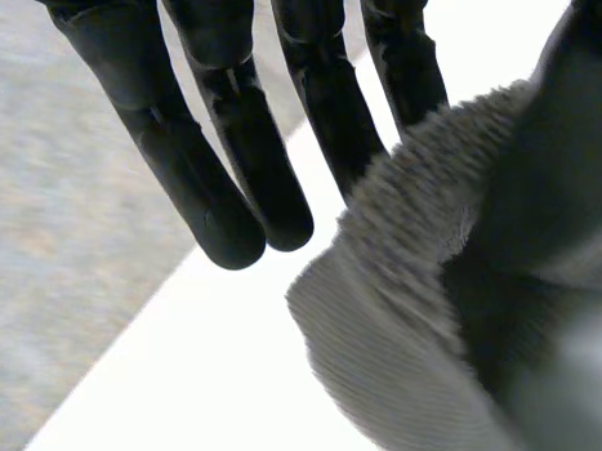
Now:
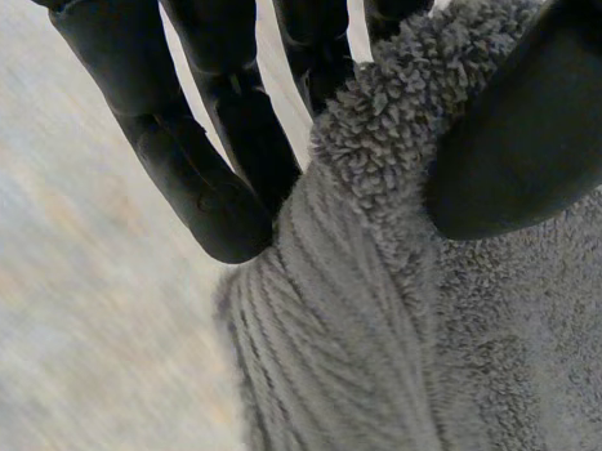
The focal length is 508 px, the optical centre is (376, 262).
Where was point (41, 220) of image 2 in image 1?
out of view
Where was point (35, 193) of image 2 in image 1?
out of view
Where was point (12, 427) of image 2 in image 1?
out of view
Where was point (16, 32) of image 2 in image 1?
out of view
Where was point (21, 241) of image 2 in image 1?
out of view
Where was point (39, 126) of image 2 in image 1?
out of view
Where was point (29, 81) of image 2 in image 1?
out of view
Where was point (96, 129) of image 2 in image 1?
out of view
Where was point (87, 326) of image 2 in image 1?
out of view
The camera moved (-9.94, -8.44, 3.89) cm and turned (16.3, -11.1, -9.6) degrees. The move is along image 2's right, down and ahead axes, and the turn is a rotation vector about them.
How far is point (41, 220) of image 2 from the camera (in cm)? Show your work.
Match in image 1: out of view, so can't triangulate
Depth ~ 55.2 cm
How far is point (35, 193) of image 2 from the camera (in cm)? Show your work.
Match in image 1: out of view, so can't triangulate
Depth ~ 55.0 cm
